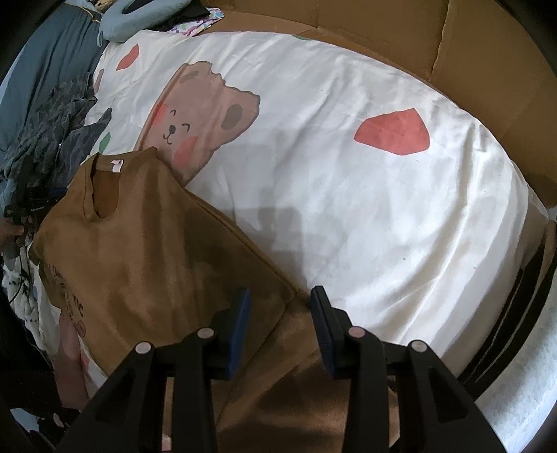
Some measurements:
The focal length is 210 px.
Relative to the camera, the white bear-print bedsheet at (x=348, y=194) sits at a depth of 166 mm.
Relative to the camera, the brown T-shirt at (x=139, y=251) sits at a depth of 159 mm.
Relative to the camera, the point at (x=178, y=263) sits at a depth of 159 mm.
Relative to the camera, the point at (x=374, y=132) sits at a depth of 162 mm.
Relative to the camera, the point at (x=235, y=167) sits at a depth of 184 mm.
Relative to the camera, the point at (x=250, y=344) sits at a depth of 131 mm.
